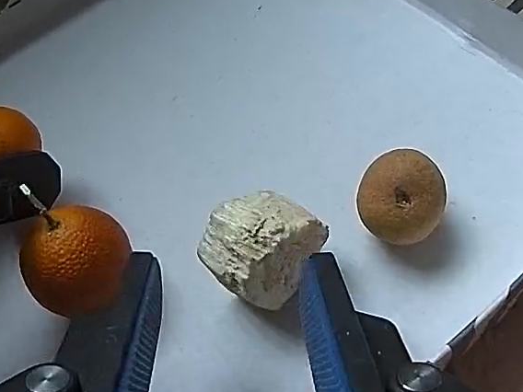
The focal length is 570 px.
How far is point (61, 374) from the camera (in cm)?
7.6
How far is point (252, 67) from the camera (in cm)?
20.7
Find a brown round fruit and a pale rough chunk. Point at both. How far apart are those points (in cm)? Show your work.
Brown round fruit: pixel (402, 190), depth ≈ 13.6 cm
Pale rough chunk: pixel (254, 245), depth ≈ 12.8 cm
Gap in the image plane ≈ 3.9 cm
Depth gap = 13.6 - 12.8 = 0.8 cm
Total distance = √(gap in the image plane² + depth gap²) = √(3.9² + 0.8²) = 4.0 cm
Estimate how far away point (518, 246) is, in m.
0.140
